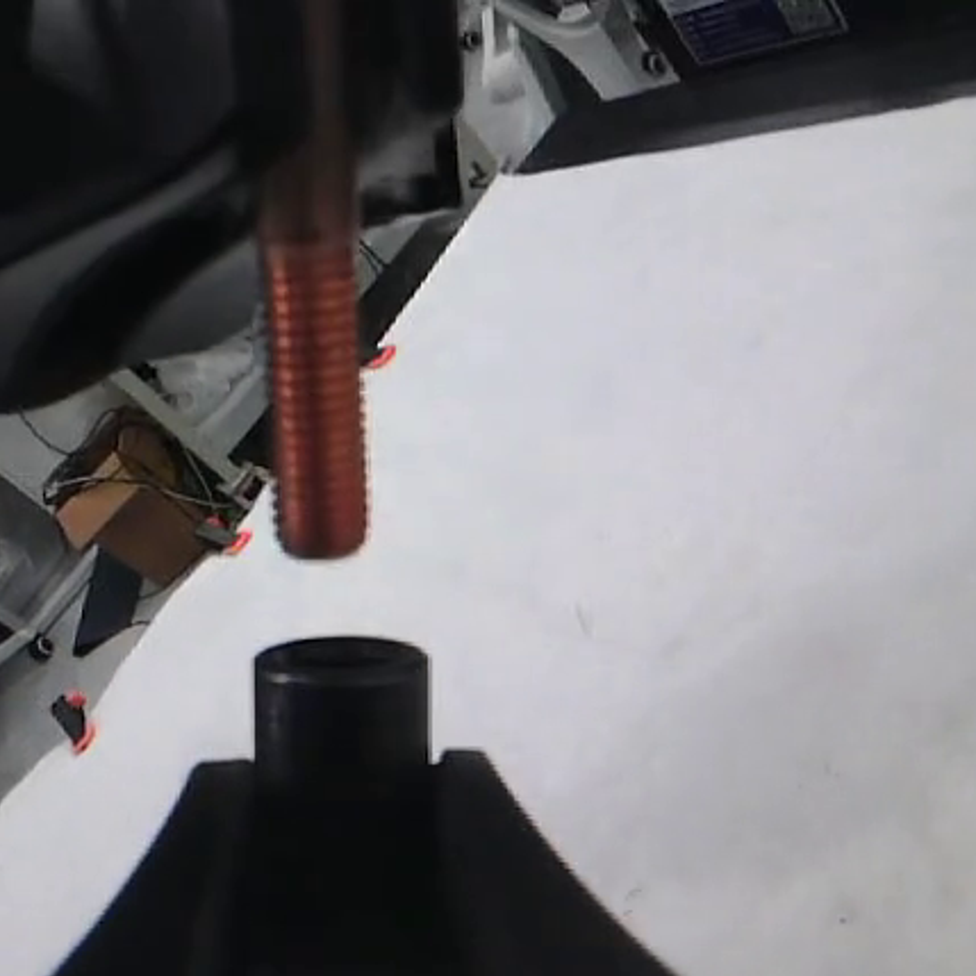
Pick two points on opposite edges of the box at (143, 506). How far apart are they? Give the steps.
Real size ~ 27.7 cm
Opposite edges: (87, 473), (199, 540)
Size in the image = sqrt((199 - 87)**2 + (540 - 473)**2) = 131 px
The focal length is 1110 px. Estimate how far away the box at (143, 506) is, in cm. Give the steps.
Depth = focal length * real size / size in the image = 1110 * 27.7 / 131 = 234.7 cm
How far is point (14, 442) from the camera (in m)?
2.504
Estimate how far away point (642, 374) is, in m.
0.540
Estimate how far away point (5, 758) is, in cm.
249.3
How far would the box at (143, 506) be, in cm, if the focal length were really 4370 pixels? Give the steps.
Depth = focal length * real size / size in the image = 4370 * 27.7 / 131 = 924.0 cm
